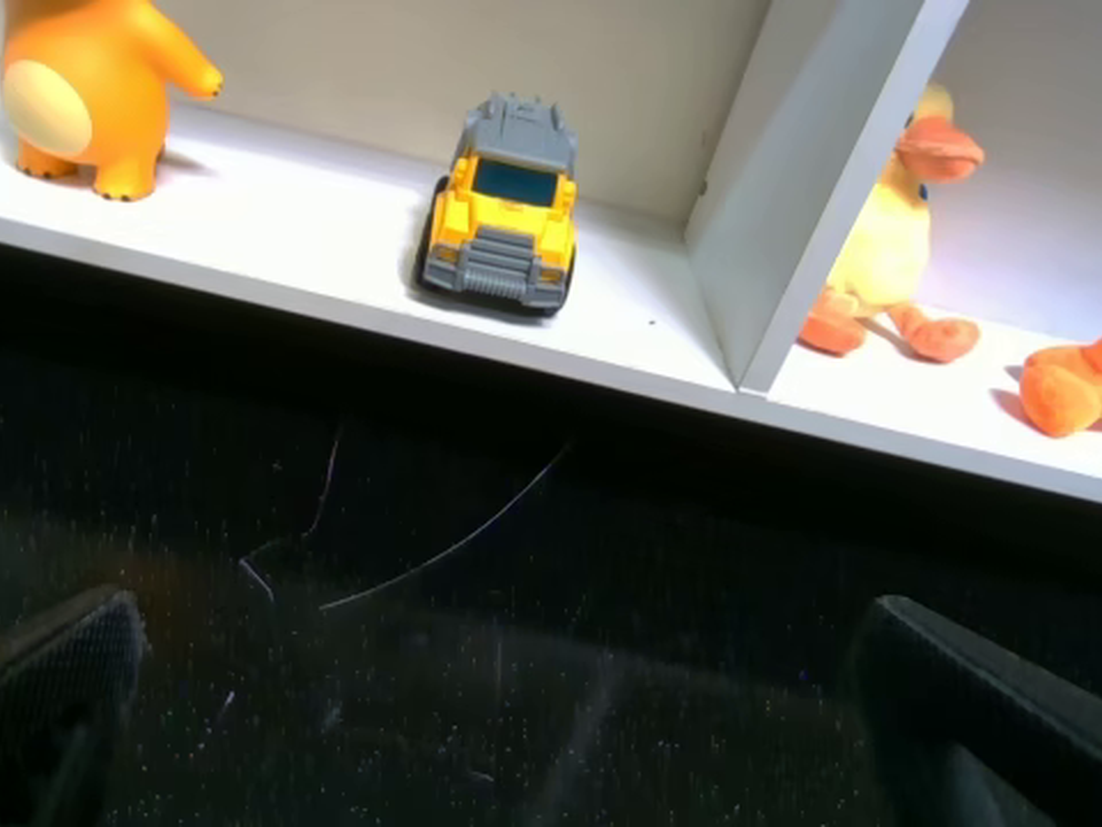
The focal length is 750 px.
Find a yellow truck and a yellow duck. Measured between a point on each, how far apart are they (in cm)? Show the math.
Yellow truck: at (497, 253), depth ≈ 28.5 cm
Yellow duck: at (878, 267), depth ≈ 34.5 cm
Difference across the image ≈ 18.2 cm
Depth difference = 34.5 − 28.5 = 6.0 cm
Distance = √(difference across the image² + depth difference²) = √(18.2² + 6.0²) = 19.2 cm
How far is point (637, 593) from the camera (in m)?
0.324
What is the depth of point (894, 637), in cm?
9.1
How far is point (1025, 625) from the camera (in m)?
0.357
